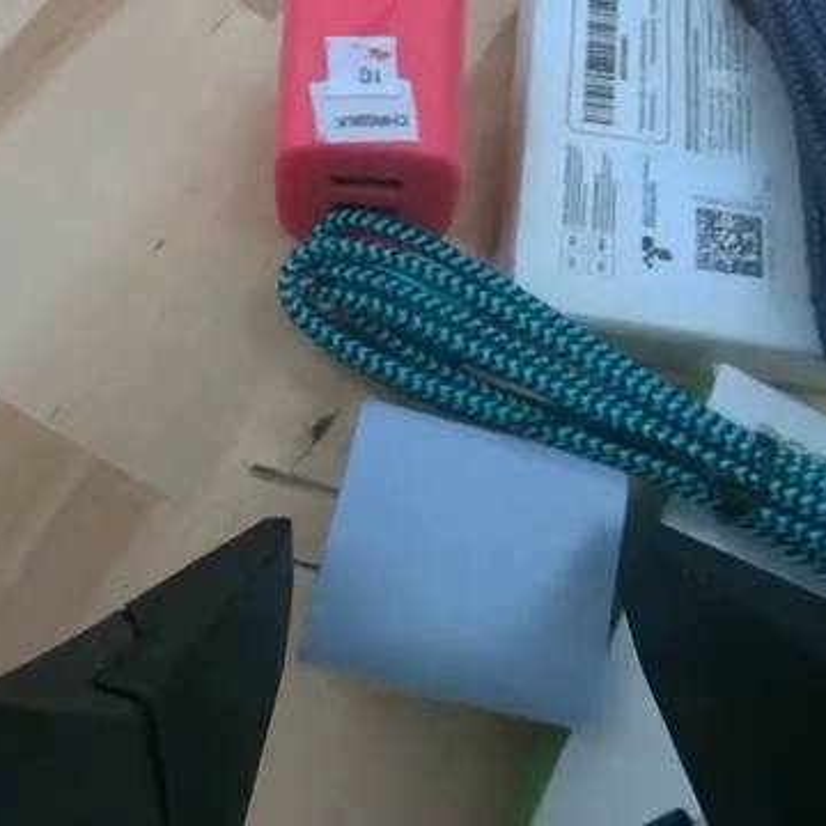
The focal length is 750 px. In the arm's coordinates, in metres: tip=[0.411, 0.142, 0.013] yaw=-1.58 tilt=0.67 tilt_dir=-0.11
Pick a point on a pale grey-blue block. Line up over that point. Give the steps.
Pale grey-blue block: pixel (469, 563)
Spot straight below the gripper: (454, 547)
Error right in the image ~ 0.002 m
Error up in the image ~ -0.003 m
Image right, in the arm's axes = (cos(yaw), sin(yaw)) = (cos(-1.58), sin(-1.58)) = (-0.009, -1.000)
Image up, in the arm's axes = (-sin(yaw), cos(yaw)) = (1.000, -0.009)
Move = error right * image right + error up * image up = 0.002 * (-0.009, -1.000) + (-0.003) * (1.000, -0.009) = (-0.003, -0.002) m
New position = tip + move = (0.411, 0.142) + (-0.003, -0.002) = (0.408, 0.140) m
Distance to move = sqrt((-0.003)**2 + (-0.002)**2) = 0.004 m
Already lined up (within 0.02 m)? 0.004 < 0.02, so yes
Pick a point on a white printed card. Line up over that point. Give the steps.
White printed card: pixel (687, 159)
Spot straight below the gripper: (454, 547)
Error right in the image ~ 0.043 m
Error up in the image ~ 0.069 m
Image right, in the arm's axes = (cos(yaw), sin(yaw)) = (cos(-1.58), sin(-1.58)) = (-0.009, -1.000)
Image up, in the arm's axes = (-sin(yaw), cos(yaw)) = (1.000, -0.009)
Move = error right * image right + error up * image up = 0.043 * (-0.009, -1.000) + 0.069 * (1.000, -0.009) = (0.069, -0.044) m
New position = tip + move = (0.411, 0.142) + (0.069, -0.044) = (0.480, 0.098) m
Distance to move = sqrt(0.069**2 + (-0.044)**2) = 0.082 m
Already lined up (within 0.02 m)? 0.082 >= 0.02, so no
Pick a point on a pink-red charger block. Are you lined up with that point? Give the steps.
Pink-red charger block: pixel (368, 115)
Spot straight below the gripper: (454, 547)
Error right in the image ~ -0.015 m
Error up in the image ~ 0.068 m
Image right, in the arm's axes = (cos(yaw), sin(yaw)) = (cos(-1.58), sin(-1.58)) = (-0.009, -1.000)
Image up, in the arm's axes = (-sin(yaw), cos(yaw)) = (1.000, -0.009)
Move = error right * image right + error up * image up = -0.015 * (-0.009, -1.000) + 0.068 * (1.000, -0.009) = (0.068, 0.014) m
New position = tip + move = (0.411, 0.142) + (0.068, 0.014) = (0.479, 0.156) m
Distance to move = sqrt(0.068**2 + 0.014**2) = 0.069 m
Lined up (within 0.02 m)? 0.069 >= 0.02, so no
